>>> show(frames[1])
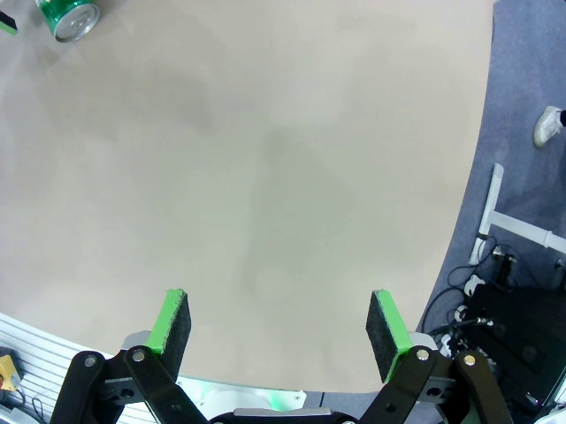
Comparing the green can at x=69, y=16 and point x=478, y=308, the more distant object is point x=478, y=308.
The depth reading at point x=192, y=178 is 29.7 centimeters.
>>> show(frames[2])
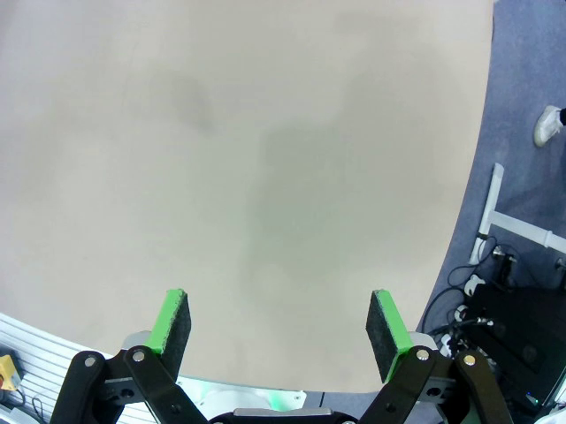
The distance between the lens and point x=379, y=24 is 28.4 centimeters.
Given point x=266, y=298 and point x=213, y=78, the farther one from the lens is point x=266, y=298.
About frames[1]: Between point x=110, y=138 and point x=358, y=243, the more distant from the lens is point x=358, y=243.
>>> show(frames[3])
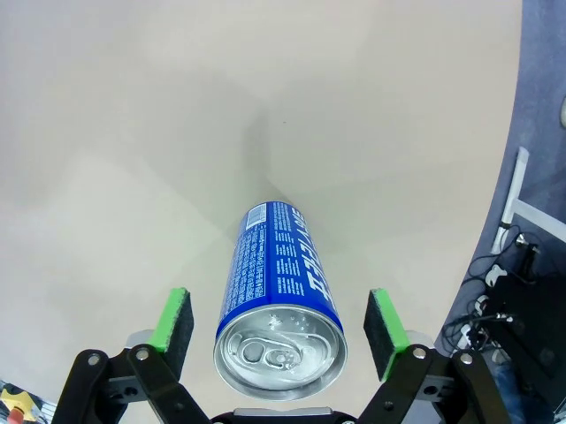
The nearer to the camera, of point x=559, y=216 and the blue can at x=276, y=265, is the blue can at x=276, y=265.
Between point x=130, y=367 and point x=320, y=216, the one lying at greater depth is point x=320, y=216.
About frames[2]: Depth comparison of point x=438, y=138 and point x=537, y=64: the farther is point x=537, y=64.
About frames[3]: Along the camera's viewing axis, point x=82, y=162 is 21.4 centimeters out.
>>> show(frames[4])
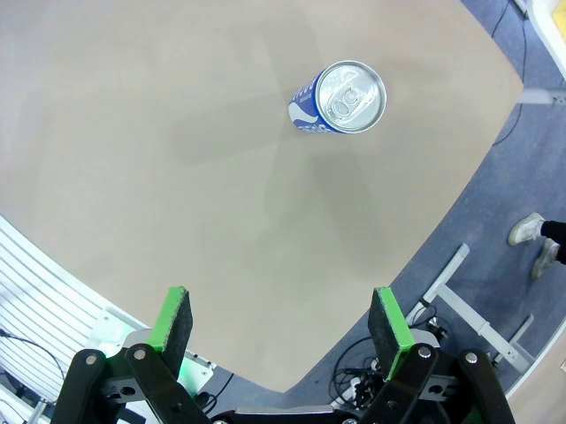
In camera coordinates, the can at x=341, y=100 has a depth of 21.3 centimeters.
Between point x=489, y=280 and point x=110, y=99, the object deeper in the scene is point x=489, y=280.
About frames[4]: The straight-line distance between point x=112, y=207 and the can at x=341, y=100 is 27.8 centimeters.
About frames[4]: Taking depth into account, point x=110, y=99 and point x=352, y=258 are 34.5 centimeters apart.
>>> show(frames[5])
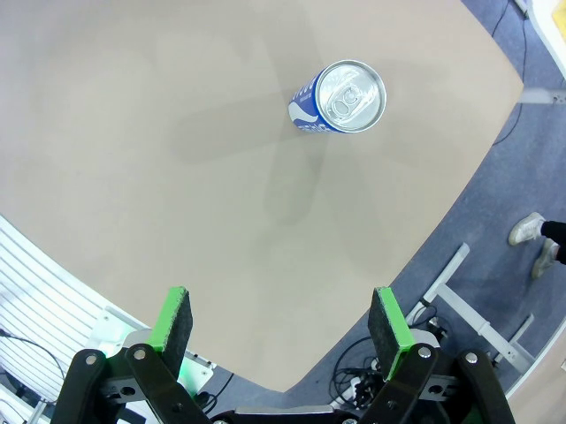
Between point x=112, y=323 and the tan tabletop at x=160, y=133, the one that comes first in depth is the tan tabletop at x=160, y=133.
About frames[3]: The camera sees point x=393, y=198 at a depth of 23.8 centimeters.
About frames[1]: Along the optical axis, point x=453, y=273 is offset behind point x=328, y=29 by 113.4 centimeters.
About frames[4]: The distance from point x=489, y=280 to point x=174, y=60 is 190.0 centimeters.
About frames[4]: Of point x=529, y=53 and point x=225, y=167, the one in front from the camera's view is point x=225, y=167.
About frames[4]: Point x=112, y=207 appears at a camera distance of 33.4 centimeters.
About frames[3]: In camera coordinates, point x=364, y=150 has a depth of 22.4 centimeters.
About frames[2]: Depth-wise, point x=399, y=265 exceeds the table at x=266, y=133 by 5.0 centimeters.
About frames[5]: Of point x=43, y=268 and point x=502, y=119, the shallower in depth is point x=502, y=119.
